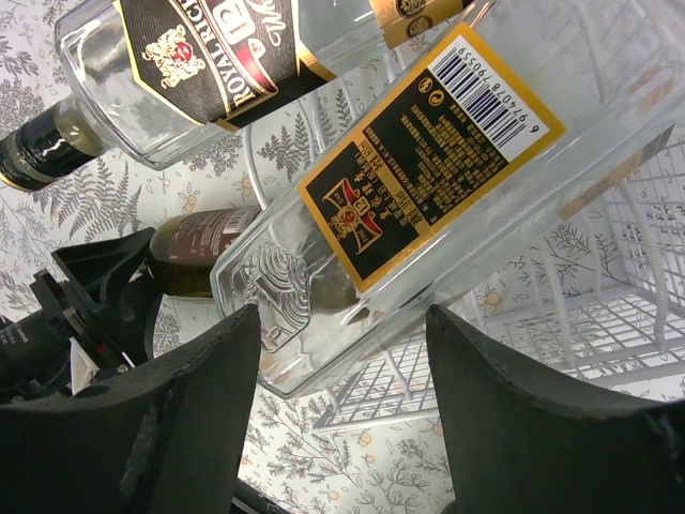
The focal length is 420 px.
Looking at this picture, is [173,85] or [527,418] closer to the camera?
[527,418]

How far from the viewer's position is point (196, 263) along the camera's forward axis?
29.4cm

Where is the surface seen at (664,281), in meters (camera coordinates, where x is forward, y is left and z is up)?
(0.291, -0.223, -0.014)

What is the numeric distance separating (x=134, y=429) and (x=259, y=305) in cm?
9.8

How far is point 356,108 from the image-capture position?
0.336 metres

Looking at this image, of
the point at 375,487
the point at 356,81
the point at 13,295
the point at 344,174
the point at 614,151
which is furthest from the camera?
the point at 13,295

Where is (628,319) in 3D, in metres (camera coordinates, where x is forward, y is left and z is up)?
(0.298, -0.203, -0.042)

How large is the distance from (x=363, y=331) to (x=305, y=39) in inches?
4.05

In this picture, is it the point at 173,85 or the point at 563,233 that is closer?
the point at 173,85

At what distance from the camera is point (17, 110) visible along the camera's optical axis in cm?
43.4

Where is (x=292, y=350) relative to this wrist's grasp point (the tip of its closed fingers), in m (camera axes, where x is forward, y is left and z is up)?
(0.008, 0.018, -0.014)

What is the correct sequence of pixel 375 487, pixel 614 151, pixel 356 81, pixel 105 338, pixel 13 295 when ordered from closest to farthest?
pixel 614 151 → pixel 105 338 → pixel 356 81 → pixel 375 487 → pixel 13 295

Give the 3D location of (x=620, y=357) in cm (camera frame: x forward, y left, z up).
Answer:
(19.1, -12.6, -4.4)

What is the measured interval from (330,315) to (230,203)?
260mm

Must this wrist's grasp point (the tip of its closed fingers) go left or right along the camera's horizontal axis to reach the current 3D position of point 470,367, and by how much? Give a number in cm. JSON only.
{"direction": "right", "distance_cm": 3.0}

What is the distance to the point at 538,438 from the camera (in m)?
0.062

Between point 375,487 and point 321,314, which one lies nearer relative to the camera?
point 321,314

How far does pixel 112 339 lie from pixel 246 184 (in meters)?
0.166

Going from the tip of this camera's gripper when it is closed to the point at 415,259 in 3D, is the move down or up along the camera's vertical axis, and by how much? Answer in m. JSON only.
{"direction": "up", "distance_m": 0.020}

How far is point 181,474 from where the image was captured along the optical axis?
7.8 cm

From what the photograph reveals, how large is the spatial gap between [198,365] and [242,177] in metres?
0.304

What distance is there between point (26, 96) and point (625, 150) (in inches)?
20.98

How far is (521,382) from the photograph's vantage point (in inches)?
3.08

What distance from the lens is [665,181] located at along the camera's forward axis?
0.284m

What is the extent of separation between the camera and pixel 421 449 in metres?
0.358

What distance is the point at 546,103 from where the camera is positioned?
120 mm

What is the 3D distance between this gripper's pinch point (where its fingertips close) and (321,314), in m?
0.007
